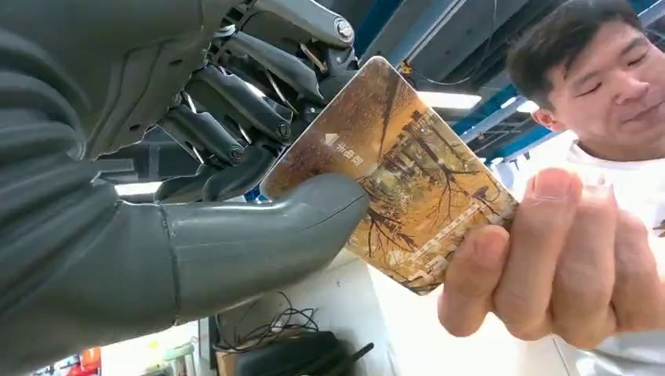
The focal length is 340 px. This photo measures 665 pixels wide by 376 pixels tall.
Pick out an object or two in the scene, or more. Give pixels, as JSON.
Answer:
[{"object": "card", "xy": [392, 177]}]

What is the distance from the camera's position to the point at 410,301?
0.304 metres

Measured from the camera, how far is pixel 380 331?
24.02 inches

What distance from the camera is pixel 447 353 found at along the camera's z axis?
0.303m
